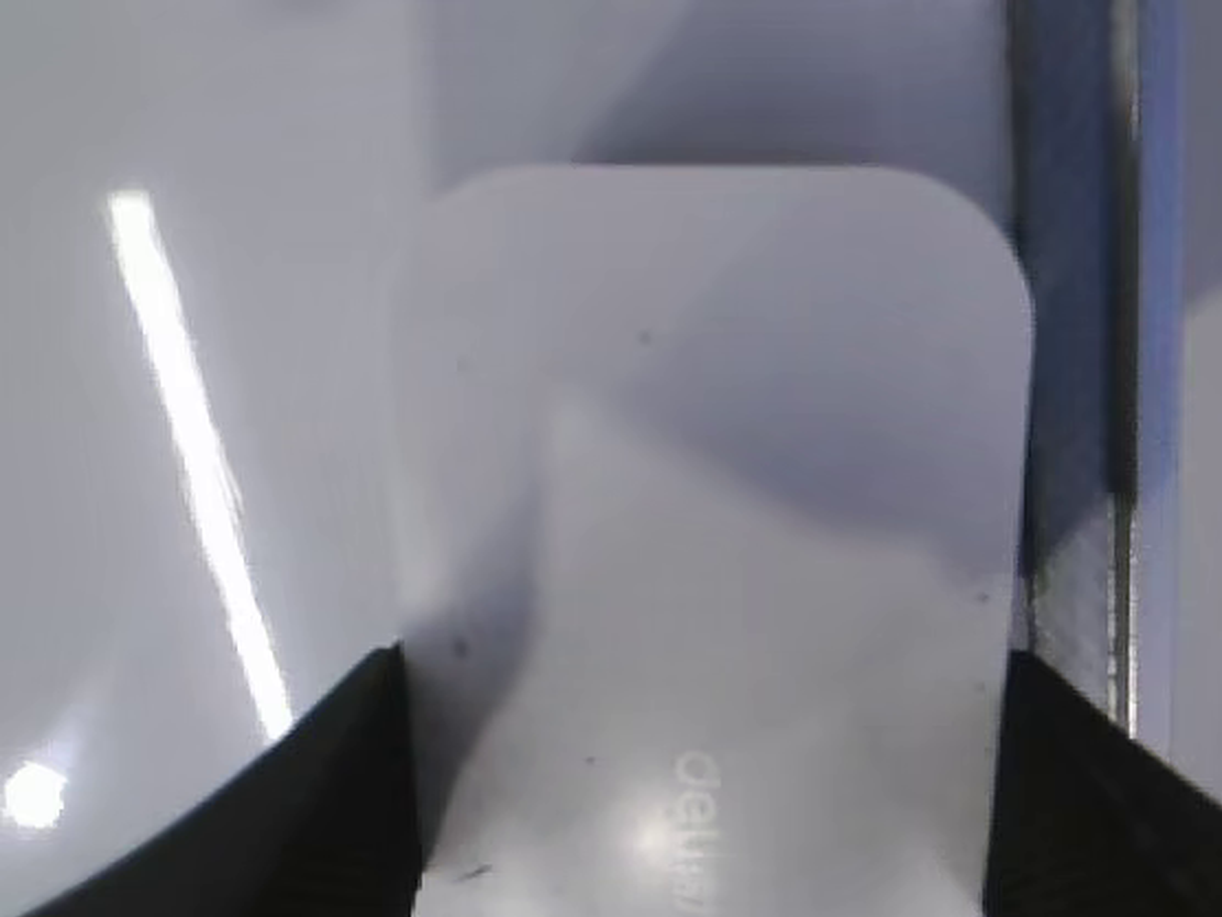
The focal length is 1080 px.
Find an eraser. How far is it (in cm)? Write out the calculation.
Pixel: (717, 572)
Endpoints: (403, 610), (1009, 610)
Span in pixels = 1009 - 403 = 606 px
True span ~ 6.0 cm
Depth = focal length * true span / span in pixels = 1080 * 6.0 / 606 = 10.7 cm
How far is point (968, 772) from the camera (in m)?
0.110
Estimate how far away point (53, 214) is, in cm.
15.3
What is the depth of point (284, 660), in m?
0.177
